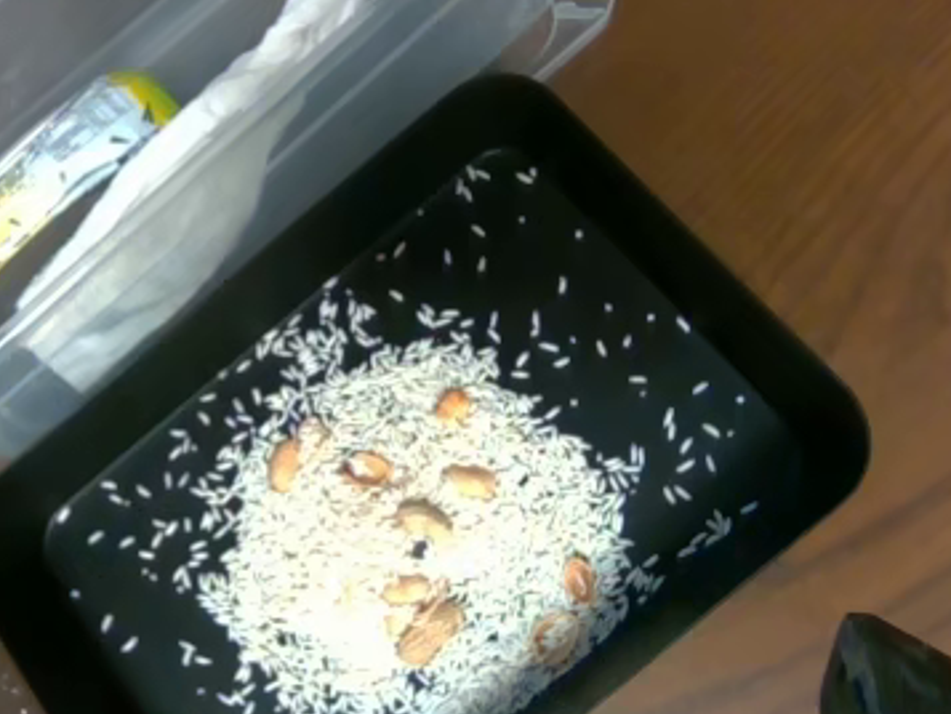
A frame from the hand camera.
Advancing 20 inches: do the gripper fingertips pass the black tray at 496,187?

yep

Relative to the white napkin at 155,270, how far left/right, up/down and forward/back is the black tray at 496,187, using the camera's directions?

4.9 inches to the right, 1.4 inches up, 1.2 inches forward

